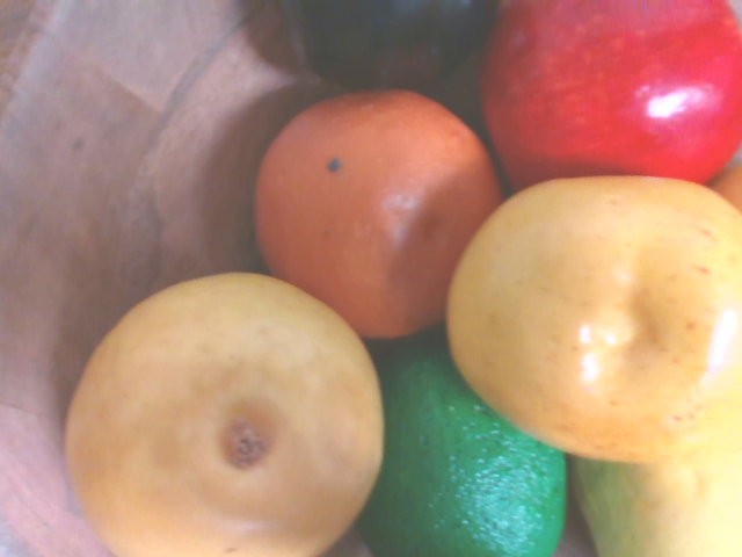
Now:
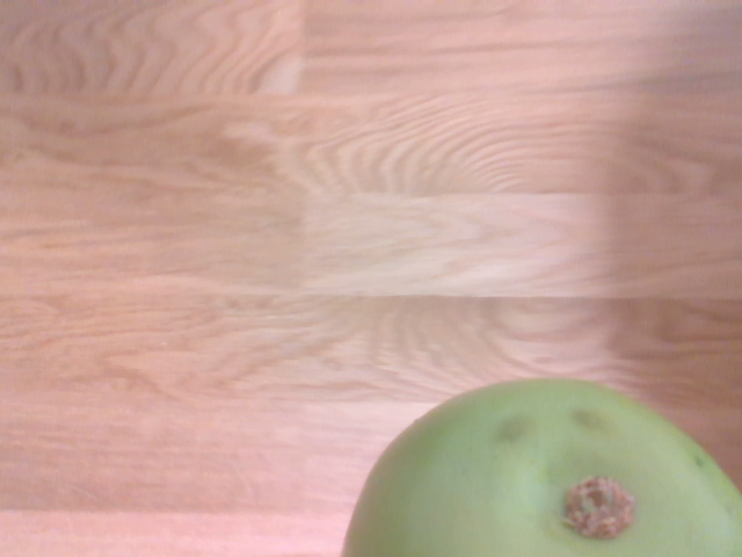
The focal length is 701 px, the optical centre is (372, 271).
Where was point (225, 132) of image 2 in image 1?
out of view
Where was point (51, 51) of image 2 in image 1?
out of view
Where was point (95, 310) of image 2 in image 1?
out of view
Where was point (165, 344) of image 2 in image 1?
out of view
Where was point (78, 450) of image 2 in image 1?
out of view
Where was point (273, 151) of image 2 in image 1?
out of view
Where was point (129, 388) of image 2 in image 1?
out of view
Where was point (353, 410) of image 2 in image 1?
out of view
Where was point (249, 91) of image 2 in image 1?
out of view
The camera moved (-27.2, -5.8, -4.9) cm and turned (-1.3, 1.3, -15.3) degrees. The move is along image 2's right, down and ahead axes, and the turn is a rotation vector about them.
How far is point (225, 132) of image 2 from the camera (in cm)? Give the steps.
Match in image 1: out of view, so can't triangulate
Depth ≈ 35.0 cm
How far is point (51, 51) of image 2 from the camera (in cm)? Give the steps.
Match in image 1: out of view, so can't triangulate
Depth ≈ 35.0 cm
